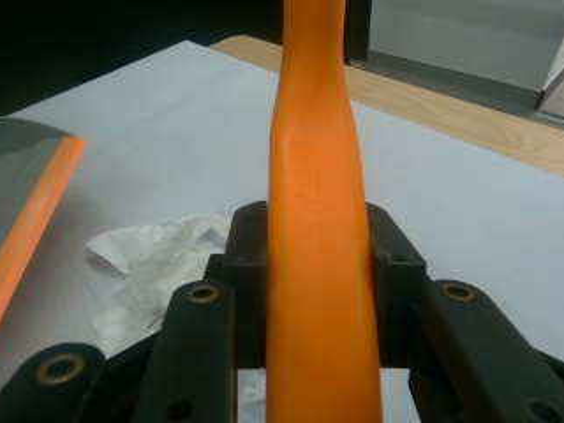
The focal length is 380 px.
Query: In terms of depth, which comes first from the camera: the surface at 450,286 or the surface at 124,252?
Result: the surface at 450,286
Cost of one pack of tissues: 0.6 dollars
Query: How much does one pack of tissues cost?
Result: 0.6 dollars
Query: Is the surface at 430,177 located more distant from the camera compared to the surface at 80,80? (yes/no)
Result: no
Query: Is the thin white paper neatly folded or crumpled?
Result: Crumpled
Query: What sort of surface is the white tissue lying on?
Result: A pale tabletop
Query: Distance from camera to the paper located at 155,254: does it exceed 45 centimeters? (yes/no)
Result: no
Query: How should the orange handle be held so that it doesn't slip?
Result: Grip it firmly from both sides
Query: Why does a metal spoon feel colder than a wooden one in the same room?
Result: Metal conducts heat away from your hand faster than wood does.
